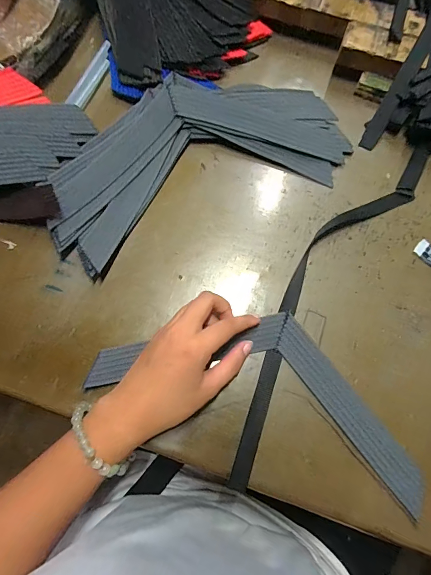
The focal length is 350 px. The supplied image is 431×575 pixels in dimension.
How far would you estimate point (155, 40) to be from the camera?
384 millimetres

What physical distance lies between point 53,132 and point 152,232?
0.148 metres

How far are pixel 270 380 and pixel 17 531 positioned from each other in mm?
231

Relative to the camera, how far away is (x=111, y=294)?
13.53 inches

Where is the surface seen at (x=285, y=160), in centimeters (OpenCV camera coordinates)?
(7.8, -14.1, 38.9)

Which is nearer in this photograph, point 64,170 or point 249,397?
point 249,397

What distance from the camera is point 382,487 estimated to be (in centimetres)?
30.1

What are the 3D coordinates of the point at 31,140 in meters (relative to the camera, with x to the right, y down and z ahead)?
(-0.185, -0.148, 0.352)

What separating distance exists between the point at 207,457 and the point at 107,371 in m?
0.118

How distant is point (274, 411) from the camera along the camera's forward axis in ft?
1.040

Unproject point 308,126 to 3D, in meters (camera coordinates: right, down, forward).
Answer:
(0.105, -0.180, 0.391)

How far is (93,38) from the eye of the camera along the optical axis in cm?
42.9

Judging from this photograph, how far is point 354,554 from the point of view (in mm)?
695

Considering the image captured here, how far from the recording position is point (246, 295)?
0.342 m

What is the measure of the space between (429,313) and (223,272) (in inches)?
8.22

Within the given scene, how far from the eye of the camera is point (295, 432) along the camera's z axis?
0.313 meters

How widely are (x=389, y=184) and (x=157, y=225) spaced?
0.838 ft

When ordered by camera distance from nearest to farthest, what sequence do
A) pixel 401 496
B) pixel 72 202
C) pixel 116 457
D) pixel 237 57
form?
pixel 116 457 → pixel 401 496 → pixel 72 202 → pixel 237 57

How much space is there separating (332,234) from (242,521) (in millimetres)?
306

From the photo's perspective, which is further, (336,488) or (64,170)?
(64,170)

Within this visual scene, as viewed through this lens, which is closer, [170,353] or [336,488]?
[170,353]

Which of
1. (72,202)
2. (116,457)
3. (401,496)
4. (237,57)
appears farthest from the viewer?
(237,57)

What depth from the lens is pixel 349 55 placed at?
392 mm
